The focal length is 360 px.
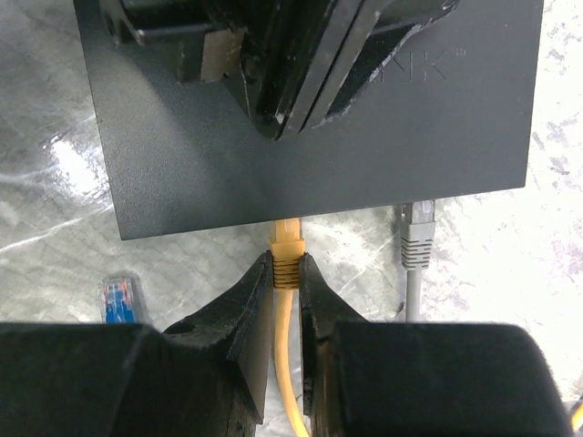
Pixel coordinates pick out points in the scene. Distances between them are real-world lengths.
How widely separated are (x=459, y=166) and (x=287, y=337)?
103 millimetres

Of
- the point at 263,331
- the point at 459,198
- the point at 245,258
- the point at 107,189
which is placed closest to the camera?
the point at 263,331

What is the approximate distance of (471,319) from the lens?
0.194 m

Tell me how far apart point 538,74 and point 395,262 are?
112 millimetres

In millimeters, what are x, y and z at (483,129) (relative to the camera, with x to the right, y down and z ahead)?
(73, -34, 141)

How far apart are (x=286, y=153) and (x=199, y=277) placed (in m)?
0.064

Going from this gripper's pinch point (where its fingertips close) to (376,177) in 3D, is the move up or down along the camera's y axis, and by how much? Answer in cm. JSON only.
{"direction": "up", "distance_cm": 3.3}

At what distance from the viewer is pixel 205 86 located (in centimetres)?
11.6

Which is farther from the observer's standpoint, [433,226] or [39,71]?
[433,226]

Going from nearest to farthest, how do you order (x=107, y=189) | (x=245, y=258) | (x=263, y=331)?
(x=263, y=331) → (x=107, y=189) → (x=245, y=258)

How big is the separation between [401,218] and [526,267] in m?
0.087

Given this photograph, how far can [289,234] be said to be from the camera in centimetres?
13.8

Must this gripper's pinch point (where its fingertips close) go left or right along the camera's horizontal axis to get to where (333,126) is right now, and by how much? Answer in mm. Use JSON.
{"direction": "right", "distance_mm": 18}

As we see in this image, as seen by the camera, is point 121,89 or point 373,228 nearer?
point 121,89

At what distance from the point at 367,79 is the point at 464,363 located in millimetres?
63

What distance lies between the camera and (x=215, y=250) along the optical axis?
14.9 centimetres

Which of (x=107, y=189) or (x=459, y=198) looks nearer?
(x=107, y=189)

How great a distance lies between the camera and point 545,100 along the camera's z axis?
0.172 m

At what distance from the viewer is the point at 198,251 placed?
14.7 centimetres

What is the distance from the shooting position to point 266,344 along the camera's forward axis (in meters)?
0.117

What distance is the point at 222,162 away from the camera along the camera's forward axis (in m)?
0.125

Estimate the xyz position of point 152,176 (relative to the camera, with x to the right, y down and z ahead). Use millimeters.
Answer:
(-49, -14, 120)

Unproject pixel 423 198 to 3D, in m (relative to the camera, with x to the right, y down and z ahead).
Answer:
(0.050, -0.007, 0.143)

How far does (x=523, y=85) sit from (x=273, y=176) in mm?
105

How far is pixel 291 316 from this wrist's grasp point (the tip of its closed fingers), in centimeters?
3.2

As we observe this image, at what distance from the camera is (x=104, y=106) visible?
11.2cm

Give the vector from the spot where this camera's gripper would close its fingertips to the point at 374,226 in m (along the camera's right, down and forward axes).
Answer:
(0.040, -0.014, 0.016)
